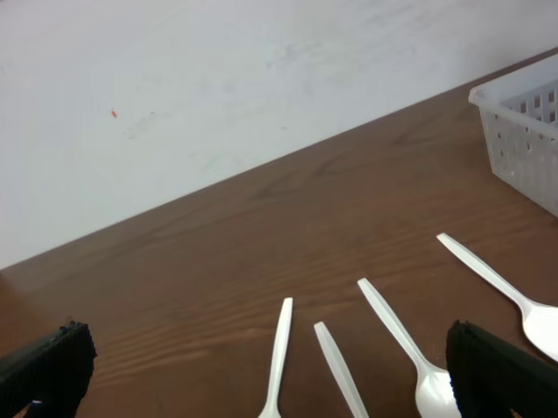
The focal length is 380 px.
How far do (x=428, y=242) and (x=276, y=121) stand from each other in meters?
0.312

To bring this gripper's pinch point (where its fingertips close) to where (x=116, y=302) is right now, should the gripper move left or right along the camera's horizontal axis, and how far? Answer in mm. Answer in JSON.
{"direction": "left", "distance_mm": 190}

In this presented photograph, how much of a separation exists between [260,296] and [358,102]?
349 mm

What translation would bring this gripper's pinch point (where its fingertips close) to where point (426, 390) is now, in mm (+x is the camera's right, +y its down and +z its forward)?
(93, 76, 134)

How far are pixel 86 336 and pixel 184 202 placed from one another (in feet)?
1.747

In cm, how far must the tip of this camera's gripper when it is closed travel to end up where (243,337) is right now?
24.7

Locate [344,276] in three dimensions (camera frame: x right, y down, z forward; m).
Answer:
(0.059, 0.062, 0.345)

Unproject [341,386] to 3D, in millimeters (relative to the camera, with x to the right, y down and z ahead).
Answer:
(42, 121, 258)

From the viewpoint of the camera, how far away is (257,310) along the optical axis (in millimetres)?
348

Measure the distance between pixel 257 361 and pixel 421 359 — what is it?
0.123m

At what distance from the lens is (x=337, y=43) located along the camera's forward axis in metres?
0.525

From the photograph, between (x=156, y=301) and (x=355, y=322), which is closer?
(x=355, y=322)

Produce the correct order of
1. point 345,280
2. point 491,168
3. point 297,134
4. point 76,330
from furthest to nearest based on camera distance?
point 297,134, point 491,168, point 345,280, point 76,330

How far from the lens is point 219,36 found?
0.505 m

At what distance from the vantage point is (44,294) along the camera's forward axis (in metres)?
0.527

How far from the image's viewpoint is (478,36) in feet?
1.782

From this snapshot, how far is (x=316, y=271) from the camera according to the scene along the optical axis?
0.363 m

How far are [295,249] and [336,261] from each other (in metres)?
0.054

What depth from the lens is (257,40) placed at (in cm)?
51.2

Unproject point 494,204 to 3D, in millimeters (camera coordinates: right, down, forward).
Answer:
(197, -4, 351)

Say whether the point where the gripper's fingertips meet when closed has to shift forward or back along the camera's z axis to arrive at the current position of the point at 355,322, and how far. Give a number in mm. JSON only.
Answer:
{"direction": "forward", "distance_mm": 204}

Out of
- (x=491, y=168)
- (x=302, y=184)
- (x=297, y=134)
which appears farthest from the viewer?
(x=297, y=134)

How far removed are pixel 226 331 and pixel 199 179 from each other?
0.320 meters

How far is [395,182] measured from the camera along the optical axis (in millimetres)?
440

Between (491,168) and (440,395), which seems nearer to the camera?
(440,395)

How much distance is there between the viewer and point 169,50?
0.509 metres

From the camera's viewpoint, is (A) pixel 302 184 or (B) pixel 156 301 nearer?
(B) pixel 156 301
